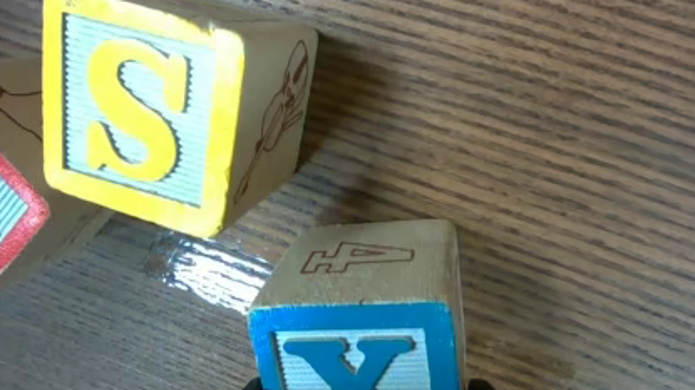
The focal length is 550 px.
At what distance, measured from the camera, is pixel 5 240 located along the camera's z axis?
3.50 inches

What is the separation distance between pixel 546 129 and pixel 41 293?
12.0cm

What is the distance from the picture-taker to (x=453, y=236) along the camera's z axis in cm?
9.6

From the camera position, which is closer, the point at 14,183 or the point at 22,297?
the point at 14,183

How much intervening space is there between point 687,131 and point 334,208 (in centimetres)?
6.2

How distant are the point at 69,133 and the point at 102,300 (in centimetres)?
6.1

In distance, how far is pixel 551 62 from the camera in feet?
0.286

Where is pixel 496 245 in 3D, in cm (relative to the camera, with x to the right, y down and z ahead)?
(2.8, 0.9, 9.9)

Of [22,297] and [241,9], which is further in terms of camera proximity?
[22,297]

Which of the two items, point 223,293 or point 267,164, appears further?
point 223,293

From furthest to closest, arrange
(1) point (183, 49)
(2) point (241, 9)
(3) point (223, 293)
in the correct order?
(3) point (223, 293) > (2) point (241, 9) > (1) point (183, 49)

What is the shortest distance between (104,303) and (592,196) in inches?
4.25

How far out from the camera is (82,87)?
7.6 cm

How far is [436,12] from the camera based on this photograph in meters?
0.089

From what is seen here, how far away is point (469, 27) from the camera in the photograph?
0.089 m

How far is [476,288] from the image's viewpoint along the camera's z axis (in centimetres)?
10.3

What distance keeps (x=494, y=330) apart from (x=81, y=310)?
0.096m

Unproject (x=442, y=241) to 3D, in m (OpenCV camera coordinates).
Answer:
(0.016, 0.008, 0.091)

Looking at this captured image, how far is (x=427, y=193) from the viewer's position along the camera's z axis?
0.099 metres

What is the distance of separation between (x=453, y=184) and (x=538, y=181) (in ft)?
0.049

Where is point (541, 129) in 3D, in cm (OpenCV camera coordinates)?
(3.3, -1.1, 9.1)

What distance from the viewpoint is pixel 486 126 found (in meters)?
0.093

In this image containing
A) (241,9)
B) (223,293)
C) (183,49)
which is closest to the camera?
(183,49)
